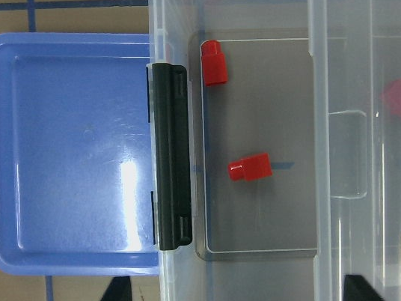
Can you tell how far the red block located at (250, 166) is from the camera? Close to 18.4 inches.
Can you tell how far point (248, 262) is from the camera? Close to 20.1 inches.
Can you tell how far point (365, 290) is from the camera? Close to 5.0 inches.
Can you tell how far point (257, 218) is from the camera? Close to 19.9 inches.
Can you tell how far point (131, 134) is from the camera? Close to 19.8 inches.
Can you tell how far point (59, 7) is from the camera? Close to 19.6 inches.
